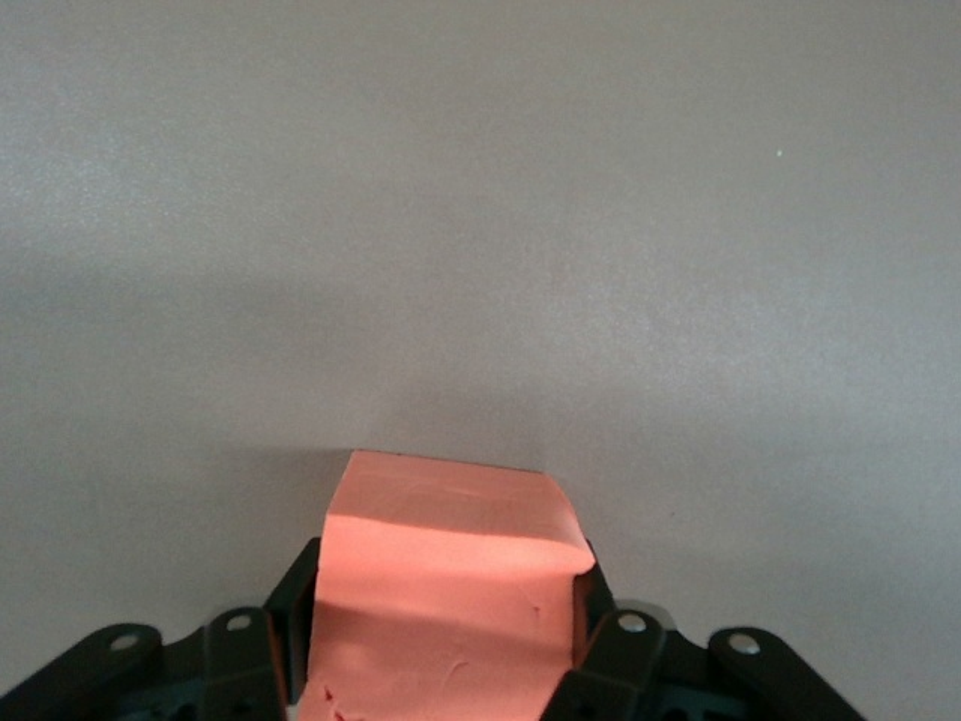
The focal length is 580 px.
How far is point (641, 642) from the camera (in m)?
0.107
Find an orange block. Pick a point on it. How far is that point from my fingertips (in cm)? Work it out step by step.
Where the fingertips would meet: at (448, 587), depth ≈ 16.4 cm
Orange block: at (452, 562), depth ≈ 12.9 cm
Ahead = object depth - fingertip depth = 12.9 - 16.4 = -3.5 cm
Right of the fingertips ≈ 0.3 cm
Down from the fingertips ≈ -1.9 cm
Distance = √(ahead² + right² + down²) = √((-3.5)² + 0.3² + (-1.9)²) = 4.0 cm
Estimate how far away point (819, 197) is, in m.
0.184
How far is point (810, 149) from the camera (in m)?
0.182
